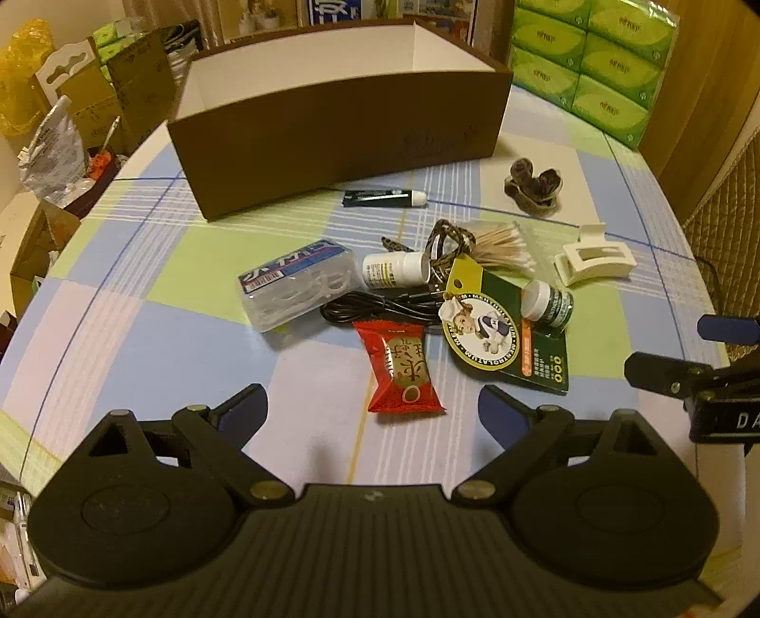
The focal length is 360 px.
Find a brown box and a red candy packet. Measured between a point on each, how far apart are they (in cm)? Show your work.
Brown box: pixel (275, 114), depth ≈ 26.8 cm
Red candy packet: pixel (394, 346), depth ≈ 23.5 cm
Difference in the image plane ≈ 21.5 cm
Depth difference = 26.8 - 23.5 = 3.3 cm
Distance = √(difference in the image plane² + depth difference²) = √(21.5² + 3.3²) = 21.8 cm
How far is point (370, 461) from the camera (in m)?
0.22
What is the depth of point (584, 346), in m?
0.26
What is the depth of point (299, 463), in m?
0.22
